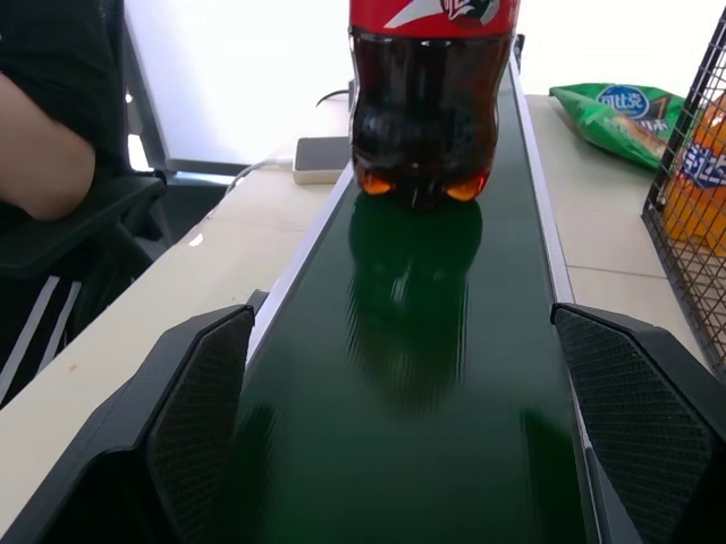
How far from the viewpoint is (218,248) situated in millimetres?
303

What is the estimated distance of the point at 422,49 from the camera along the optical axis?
151 mm

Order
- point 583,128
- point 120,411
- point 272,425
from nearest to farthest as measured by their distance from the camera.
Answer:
point 120,411 < point 272,425 < point 583,128

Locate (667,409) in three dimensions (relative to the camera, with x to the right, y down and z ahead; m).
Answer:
(0.044, 0.020, 0.064)

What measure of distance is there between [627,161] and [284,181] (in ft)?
1.03

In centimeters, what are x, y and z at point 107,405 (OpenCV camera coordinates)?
(-3.6, 1.8, 6.2)

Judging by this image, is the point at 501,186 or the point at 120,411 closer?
the point at 120,411

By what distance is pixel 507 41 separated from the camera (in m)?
0.16

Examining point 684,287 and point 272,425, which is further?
point 684,287

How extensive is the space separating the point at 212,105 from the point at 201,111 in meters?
0.03

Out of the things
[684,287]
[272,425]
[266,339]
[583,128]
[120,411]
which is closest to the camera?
[120,411]

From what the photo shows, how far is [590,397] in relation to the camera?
3.48 inches

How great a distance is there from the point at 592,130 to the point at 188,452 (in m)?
0.43

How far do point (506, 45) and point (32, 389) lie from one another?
9.87 inches

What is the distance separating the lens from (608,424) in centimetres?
8.1

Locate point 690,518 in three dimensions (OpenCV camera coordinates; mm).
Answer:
(45, 33, 60)

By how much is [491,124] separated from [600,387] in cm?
12.3

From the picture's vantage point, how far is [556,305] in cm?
10.3

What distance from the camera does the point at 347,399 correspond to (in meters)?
0.11

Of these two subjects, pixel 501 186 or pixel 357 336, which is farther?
pixel 501 186

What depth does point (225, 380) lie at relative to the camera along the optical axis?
0.08 metres

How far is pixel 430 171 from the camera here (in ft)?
0.58

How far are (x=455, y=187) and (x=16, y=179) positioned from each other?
1.595ft
